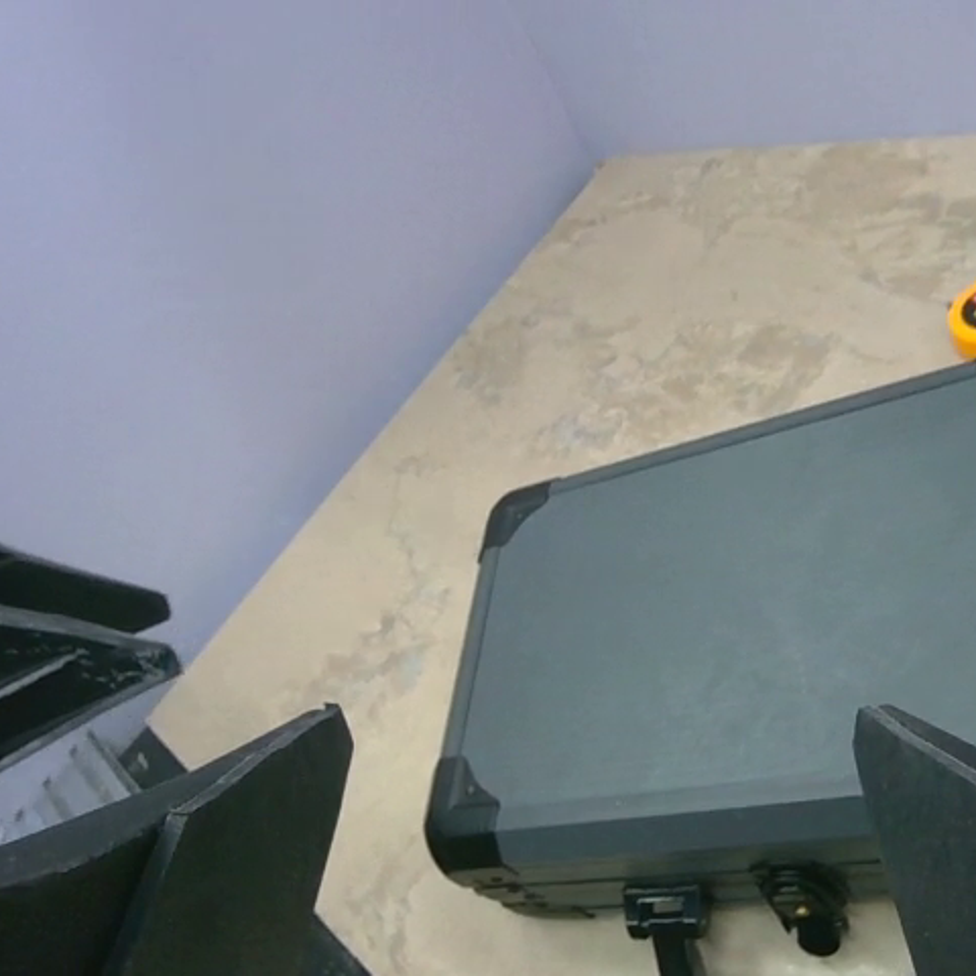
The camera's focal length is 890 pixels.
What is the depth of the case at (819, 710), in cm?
39.9
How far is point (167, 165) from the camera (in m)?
0.670
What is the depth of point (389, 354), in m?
0.833
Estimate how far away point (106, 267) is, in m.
0.655
